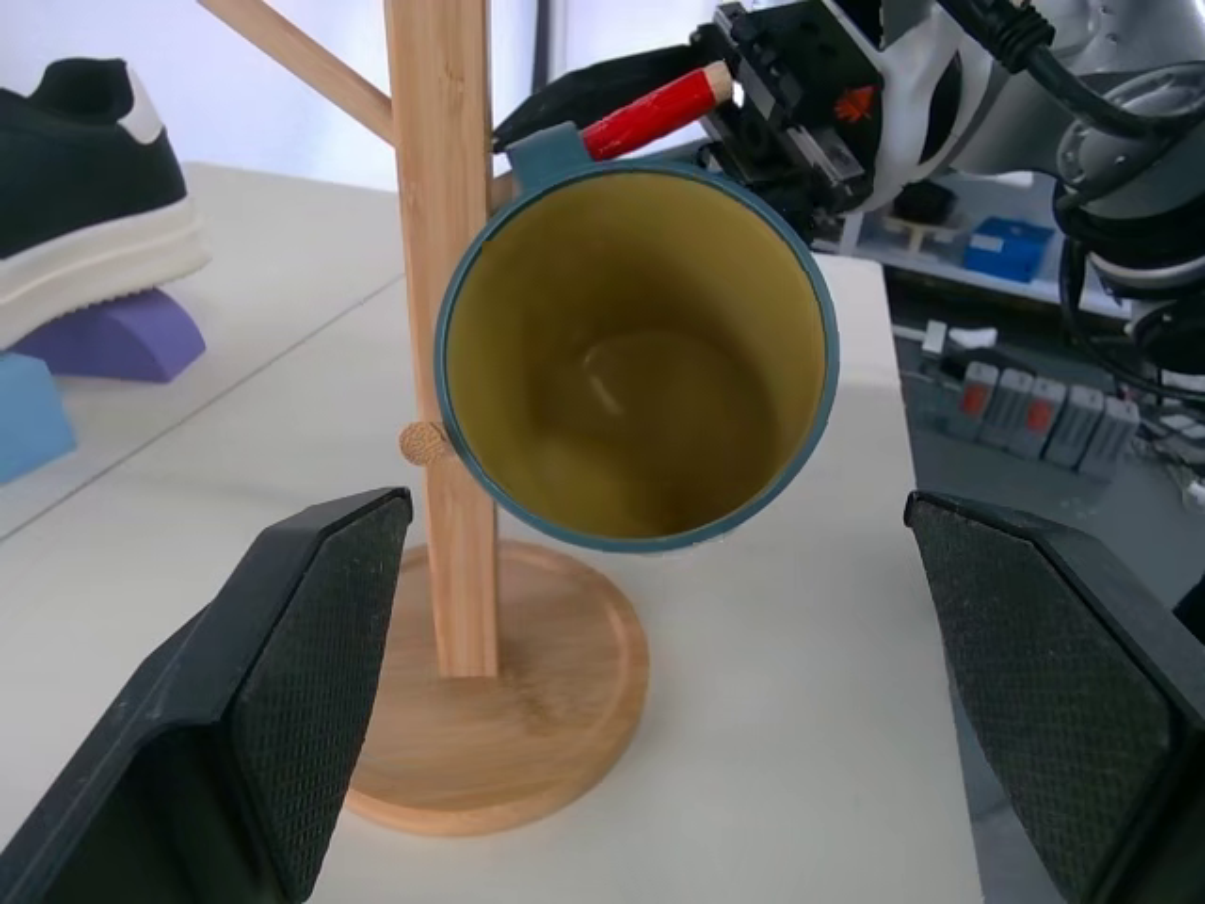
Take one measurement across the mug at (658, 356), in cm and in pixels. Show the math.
Physical size: about 7.1 cm
Edges: (445, 356), (825, 356)
Size in pixels = 825 - 445 = 380 px
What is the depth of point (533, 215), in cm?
14.8
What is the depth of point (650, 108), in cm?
17.3
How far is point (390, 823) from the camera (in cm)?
22.0
